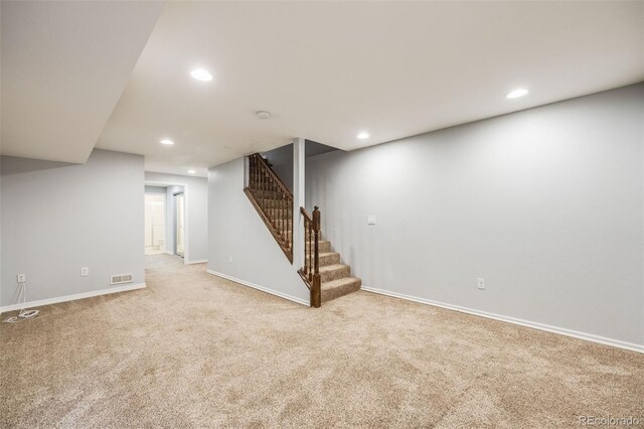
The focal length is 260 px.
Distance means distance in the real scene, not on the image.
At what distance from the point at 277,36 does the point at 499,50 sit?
1.52 metres

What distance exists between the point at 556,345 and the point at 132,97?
4457 mm

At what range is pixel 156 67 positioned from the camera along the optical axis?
194 cm

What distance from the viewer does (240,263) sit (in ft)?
16.0

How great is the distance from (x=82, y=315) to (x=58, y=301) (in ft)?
3.21

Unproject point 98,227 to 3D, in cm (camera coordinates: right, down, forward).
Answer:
(-351, 20, 412)

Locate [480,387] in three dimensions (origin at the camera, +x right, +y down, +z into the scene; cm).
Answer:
(108, 118, 180)

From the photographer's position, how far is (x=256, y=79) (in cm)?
212

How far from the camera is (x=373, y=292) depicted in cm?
409

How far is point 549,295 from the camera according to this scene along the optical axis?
266 centimetres

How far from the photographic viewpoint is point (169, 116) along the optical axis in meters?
2.88

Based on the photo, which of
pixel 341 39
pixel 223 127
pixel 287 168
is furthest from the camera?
pixel 287 168

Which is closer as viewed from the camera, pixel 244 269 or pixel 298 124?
pixel 298 124

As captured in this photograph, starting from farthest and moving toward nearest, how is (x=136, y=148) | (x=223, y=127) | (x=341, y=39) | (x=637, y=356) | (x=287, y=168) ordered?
(x=287, y=168), (x=136, y=148), (x=223, y=127), (x=637, y=356), (x=341, y=39)

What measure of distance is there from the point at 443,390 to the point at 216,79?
9.30ft

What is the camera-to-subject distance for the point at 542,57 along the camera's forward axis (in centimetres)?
191

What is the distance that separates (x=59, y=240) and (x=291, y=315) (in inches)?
141

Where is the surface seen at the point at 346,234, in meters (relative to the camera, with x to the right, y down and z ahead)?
(0.42, 0.34, 4.49)

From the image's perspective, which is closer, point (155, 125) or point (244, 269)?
point (155, 125)

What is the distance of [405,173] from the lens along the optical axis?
3781 millimetres

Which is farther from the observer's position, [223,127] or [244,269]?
[244,269]

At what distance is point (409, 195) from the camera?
147 inches

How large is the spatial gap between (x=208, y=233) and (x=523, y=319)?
558 centimetres
